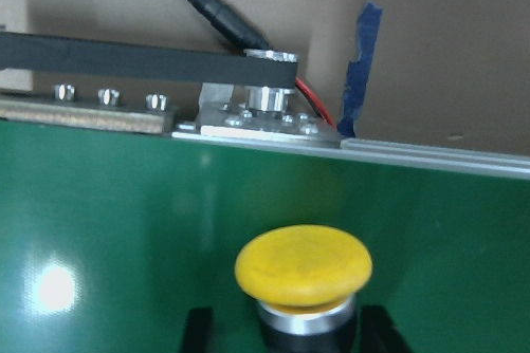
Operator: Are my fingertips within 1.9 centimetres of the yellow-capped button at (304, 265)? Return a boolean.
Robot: False
